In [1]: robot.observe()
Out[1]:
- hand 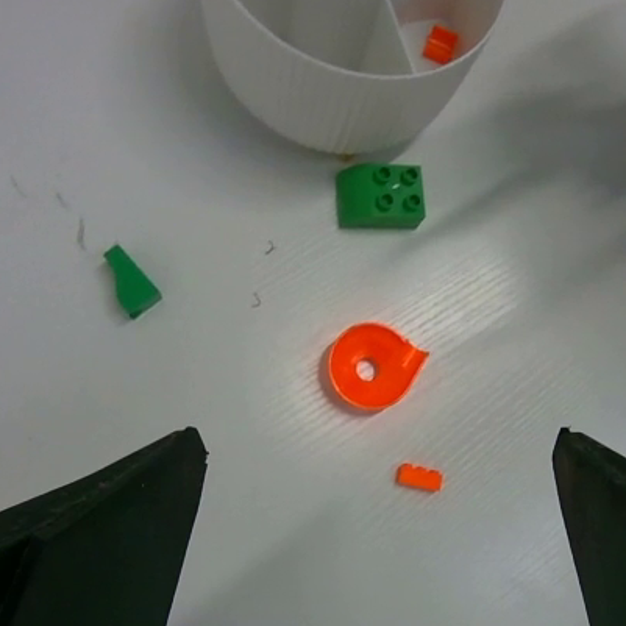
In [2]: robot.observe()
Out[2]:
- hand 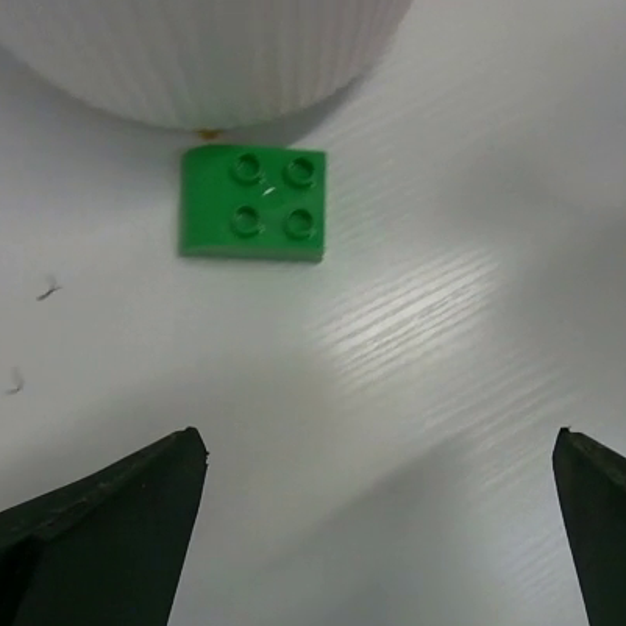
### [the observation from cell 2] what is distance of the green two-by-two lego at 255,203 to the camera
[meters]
0.189 meters.

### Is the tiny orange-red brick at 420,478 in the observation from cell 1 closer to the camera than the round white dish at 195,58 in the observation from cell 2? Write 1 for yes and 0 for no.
0

